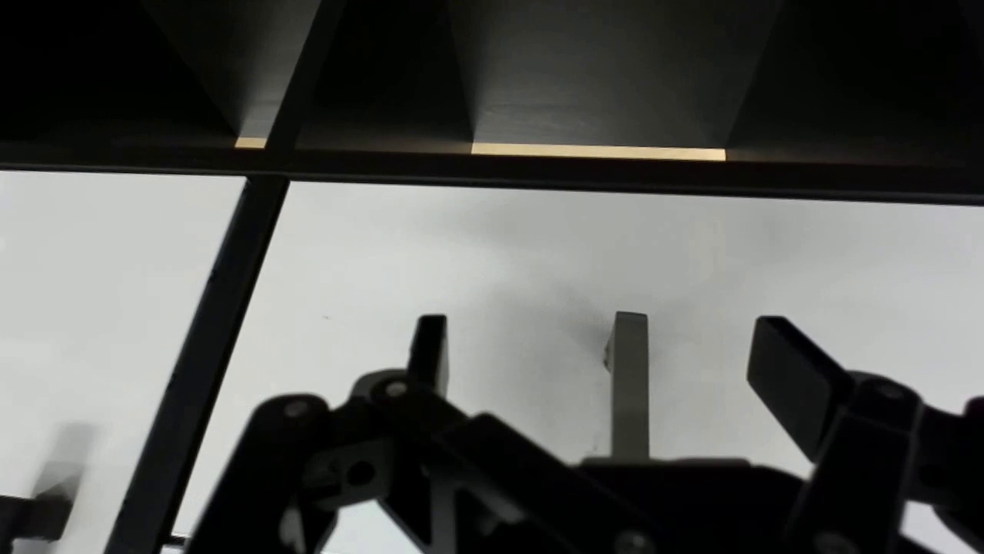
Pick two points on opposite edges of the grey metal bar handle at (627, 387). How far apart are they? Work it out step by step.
Actual size ≈ 1.3 cm
Opposite edges: (610, 387), (649, 387)
Size in the image = 649 - 610 = 39 px
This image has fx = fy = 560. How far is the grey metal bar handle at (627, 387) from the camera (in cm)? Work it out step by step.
Depth = focal length · actual size / size in the image = 560 · 1.3 / 39 = 18.7 cm
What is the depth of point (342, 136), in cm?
35.5
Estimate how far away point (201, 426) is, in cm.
22.6
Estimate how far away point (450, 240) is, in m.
0.26
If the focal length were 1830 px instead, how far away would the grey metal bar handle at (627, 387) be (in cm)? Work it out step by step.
Depth = focal length · actual size / size in the image = 1830 · 1.3 / 39 = 61.0 cm
